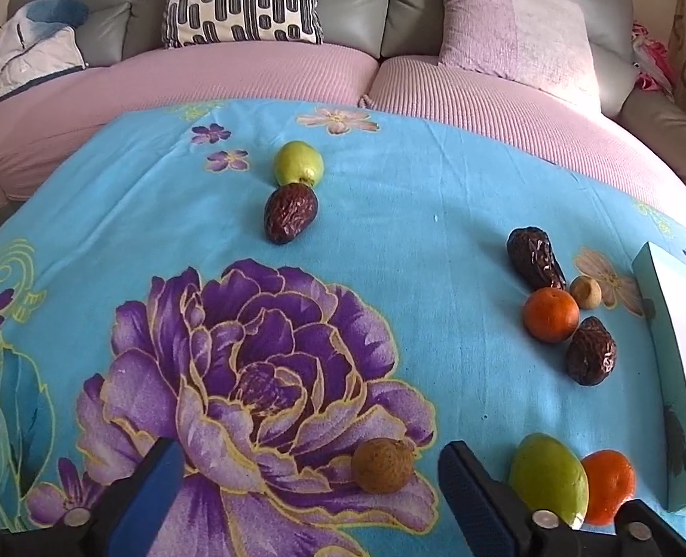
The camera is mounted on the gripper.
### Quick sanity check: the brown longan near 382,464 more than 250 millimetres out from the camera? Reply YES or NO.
NO

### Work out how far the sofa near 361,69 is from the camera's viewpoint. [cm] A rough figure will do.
71 centimetres

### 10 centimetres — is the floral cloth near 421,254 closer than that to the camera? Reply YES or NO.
NO

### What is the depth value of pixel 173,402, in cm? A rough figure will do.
15 centimetres

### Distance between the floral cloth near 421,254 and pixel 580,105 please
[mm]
757 millimetres

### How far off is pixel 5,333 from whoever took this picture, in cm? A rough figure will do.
16 centimetres

